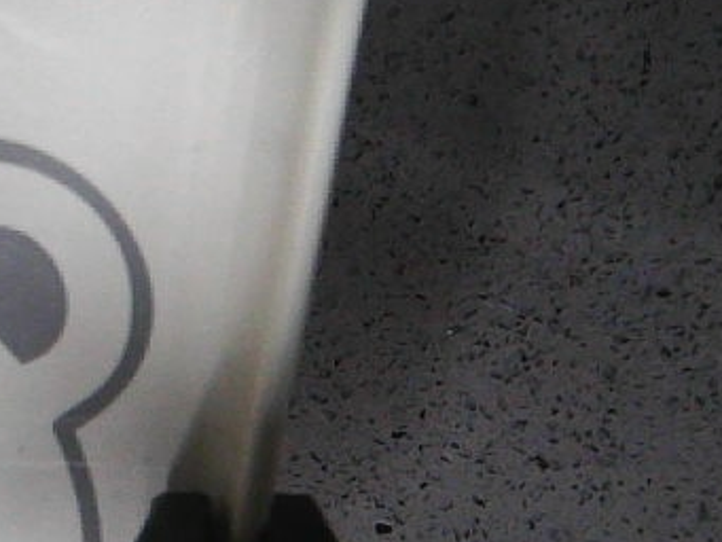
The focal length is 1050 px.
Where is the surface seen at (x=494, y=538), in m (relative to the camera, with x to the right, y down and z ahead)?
(0.033, 0.067, 0.266)

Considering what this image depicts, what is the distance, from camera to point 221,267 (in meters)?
0.125

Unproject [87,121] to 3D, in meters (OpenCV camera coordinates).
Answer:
(-0.032, -0.018, 0.121)

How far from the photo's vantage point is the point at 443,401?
10.45 inches

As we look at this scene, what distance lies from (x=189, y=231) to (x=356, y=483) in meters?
0.155

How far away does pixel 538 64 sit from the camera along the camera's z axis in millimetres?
264

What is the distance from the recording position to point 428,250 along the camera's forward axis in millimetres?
264

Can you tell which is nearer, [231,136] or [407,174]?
[231,136]

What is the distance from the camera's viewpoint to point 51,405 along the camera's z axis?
0.418ft

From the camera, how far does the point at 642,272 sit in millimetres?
265

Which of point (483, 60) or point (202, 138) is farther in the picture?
point (483, 60)

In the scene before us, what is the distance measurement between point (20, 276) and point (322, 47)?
1.79 inches

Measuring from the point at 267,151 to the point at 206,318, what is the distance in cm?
2.2

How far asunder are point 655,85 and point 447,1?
0.054 metres

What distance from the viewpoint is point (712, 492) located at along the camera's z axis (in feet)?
0.879

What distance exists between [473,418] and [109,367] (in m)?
0.153

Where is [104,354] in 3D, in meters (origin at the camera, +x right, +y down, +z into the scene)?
(-0.031, 0.010, 0.126)

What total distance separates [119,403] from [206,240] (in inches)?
0.92

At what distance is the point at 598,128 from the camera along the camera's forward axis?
26.5 centimetres

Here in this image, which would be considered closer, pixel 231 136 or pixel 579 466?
pixel 231 136

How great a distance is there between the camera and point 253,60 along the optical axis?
11.9 cm
